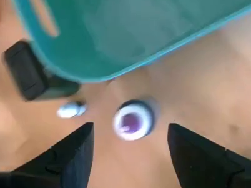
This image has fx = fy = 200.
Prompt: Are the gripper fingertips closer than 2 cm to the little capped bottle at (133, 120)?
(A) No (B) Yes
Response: (A)

